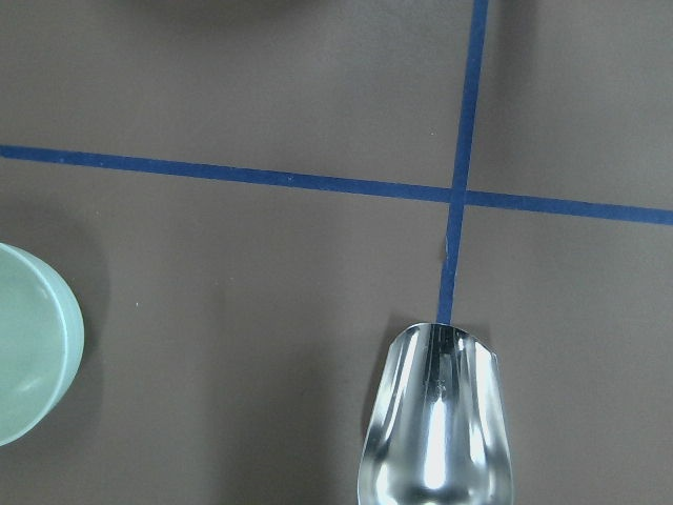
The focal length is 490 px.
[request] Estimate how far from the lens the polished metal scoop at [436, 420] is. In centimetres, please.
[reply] 31.5 cm
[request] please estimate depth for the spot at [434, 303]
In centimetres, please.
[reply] 33.9 cm
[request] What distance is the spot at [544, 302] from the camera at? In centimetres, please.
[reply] 33.4 cm
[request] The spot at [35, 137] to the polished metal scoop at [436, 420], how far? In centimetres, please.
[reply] 34.9 cm
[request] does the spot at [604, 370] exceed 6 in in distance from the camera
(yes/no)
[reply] yes
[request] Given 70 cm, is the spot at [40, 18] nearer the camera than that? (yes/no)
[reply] yes
